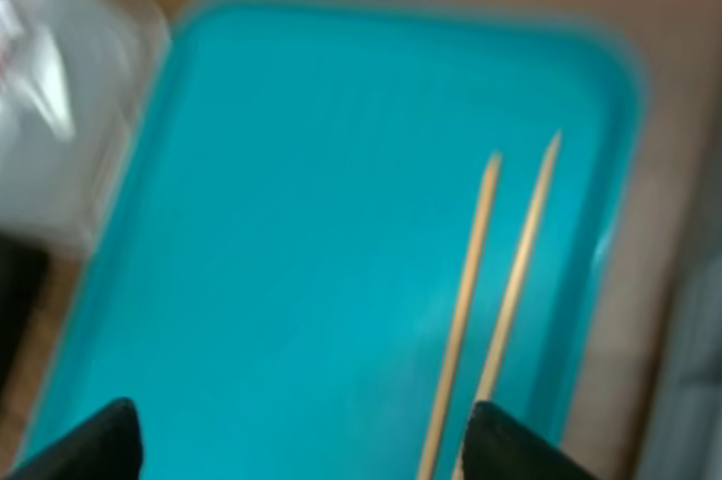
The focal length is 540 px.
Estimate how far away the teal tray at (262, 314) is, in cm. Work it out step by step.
True span ≈ 30.0 cm
Edge pixels: (111, 217), (586, 338)
Apparent span = sqrt((586 - 111)^2 + (338 - 217)^2) = 490 px
Depth = focal length * true span / apparent span = 540 * 30.0 / 490 = 33.1 cm
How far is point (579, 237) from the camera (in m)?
0.273
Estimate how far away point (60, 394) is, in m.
0.366
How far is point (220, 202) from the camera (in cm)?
35.6
